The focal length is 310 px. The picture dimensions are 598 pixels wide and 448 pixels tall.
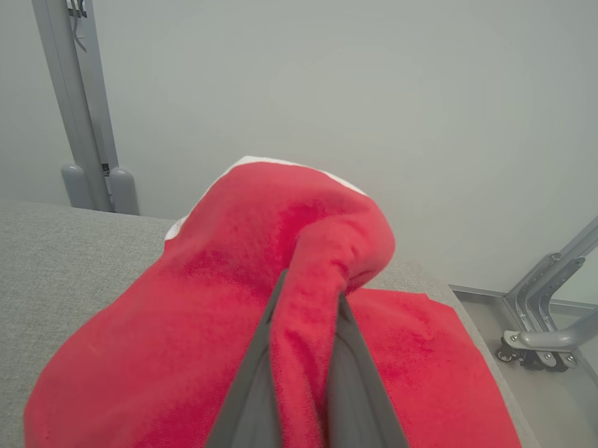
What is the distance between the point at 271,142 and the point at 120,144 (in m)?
0.25

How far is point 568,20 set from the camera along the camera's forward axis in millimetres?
406

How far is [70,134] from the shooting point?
19.91 inches

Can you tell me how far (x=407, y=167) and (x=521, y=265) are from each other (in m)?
0.40

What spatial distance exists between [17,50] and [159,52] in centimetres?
19.7

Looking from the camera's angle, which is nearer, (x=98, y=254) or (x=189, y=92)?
(x=98, y=254)

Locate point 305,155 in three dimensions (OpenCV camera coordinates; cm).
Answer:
(1.1, -11.4, 52.8)

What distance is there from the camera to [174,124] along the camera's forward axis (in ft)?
1.65

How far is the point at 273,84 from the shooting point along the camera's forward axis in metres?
0.46

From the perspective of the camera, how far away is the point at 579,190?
55.9cm

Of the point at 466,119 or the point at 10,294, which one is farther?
the point at 466,119

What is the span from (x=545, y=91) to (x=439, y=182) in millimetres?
196

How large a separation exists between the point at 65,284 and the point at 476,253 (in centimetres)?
70.9

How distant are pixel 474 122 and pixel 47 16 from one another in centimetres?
62.1

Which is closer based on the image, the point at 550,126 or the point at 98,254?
the point at 98,254

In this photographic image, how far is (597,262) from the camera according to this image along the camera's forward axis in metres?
0.66

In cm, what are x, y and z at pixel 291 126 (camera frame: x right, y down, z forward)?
(-1.2, -15.3, 50.0)

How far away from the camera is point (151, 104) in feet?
1.59

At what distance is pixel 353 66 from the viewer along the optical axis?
17.60 inches

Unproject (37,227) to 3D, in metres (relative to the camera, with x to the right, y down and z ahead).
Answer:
(-0.242, 0.003, 0.281)

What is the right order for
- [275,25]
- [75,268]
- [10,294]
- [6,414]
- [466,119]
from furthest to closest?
[466,119] > [275,25] > [75,268] > [10,294] > [6,414]

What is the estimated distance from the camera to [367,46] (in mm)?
433

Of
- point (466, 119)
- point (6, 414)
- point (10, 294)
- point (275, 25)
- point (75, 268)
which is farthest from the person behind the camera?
point (466, 119)
